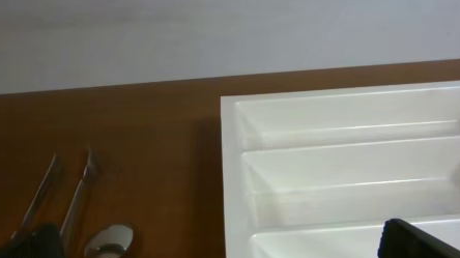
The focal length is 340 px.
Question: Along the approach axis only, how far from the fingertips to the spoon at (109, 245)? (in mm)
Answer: Still 153 mm.

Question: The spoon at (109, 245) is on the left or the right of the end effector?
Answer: Left, as far as I can tell.

